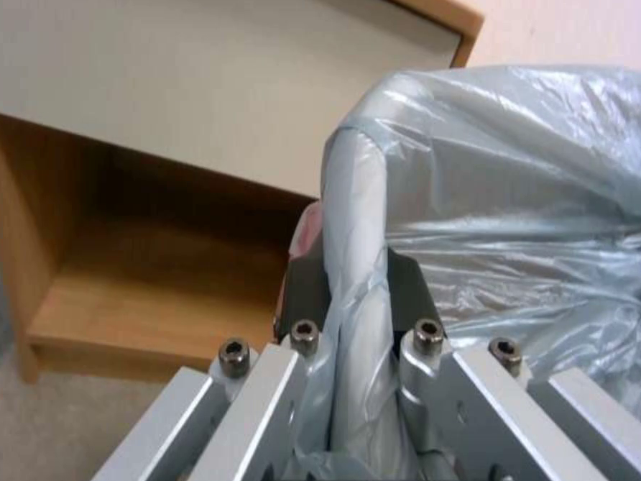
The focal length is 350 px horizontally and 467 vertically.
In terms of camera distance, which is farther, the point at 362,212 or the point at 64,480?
the point at 64,480

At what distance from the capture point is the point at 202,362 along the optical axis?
0.446m

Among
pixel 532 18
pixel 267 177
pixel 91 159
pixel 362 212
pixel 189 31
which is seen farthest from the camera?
pixel 532 18

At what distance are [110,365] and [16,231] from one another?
162mm

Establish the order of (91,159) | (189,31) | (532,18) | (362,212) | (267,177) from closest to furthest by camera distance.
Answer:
1. (362,212)
2. (189,31)
3. (267,177)
4. (91,159)
5. (532,18)

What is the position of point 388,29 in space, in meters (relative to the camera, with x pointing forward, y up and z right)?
(0.278, 0.125, 0.053)

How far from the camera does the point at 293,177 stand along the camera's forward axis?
1.087 ft

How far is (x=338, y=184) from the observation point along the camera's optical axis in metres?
0.117

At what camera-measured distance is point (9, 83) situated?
0.841 feet

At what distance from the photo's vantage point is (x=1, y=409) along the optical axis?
391 millimetres

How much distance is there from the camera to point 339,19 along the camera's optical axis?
270mm

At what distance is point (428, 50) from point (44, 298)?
475 millimetres

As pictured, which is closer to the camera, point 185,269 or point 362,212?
point 362,212

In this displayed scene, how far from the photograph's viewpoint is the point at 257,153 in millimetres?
314

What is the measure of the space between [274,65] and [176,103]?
0.083 meters

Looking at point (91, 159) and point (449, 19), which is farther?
point (91, 159)

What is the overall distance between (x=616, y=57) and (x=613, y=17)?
2.85 inches

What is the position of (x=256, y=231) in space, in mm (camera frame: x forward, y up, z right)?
(643, 13, -118)

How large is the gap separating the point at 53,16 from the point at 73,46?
0.68 inches

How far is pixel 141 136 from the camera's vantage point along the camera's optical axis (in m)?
0.291

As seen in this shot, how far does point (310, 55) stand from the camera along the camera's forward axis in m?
0.280

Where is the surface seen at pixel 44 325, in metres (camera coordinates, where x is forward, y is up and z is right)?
(0.397, -0.074, -0.322)

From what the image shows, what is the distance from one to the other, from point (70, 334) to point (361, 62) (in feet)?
1.304
